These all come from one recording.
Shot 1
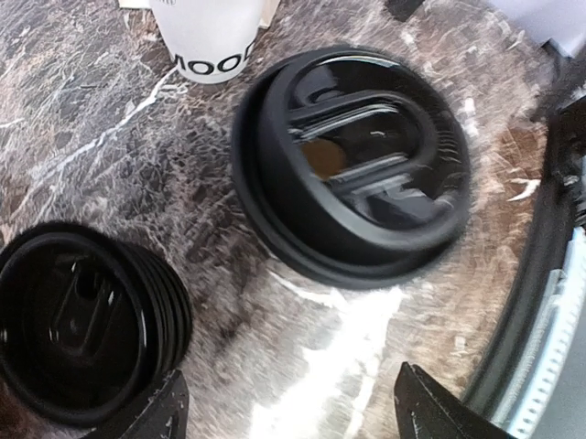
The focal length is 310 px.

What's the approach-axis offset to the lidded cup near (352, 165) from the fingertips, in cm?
2.1 centimetres.
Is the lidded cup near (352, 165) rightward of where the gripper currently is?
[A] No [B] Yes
B
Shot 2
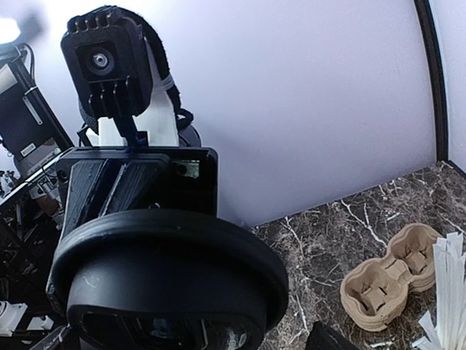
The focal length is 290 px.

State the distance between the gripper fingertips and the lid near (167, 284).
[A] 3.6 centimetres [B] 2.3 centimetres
A
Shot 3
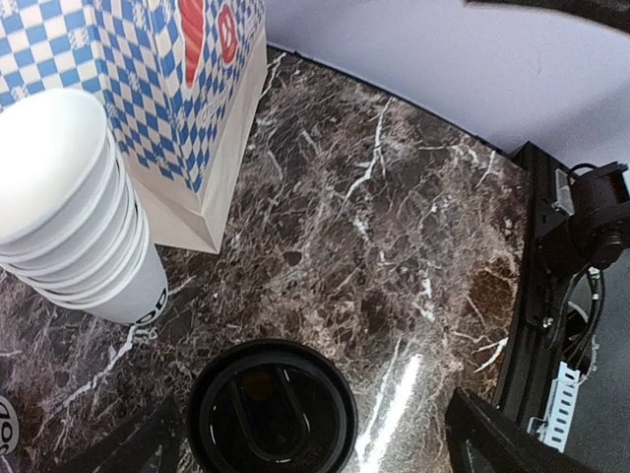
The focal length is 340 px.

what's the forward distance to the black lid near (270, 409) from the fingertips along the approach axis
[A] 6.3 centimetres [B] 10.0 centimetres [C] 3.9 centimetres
C
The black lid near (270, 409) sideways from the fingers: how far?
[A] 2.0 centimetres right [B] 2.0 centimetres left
B
